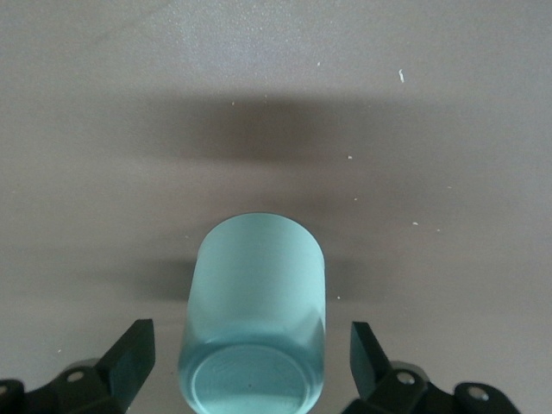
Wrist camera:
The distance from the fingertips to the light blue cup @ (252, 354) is 48 mm.
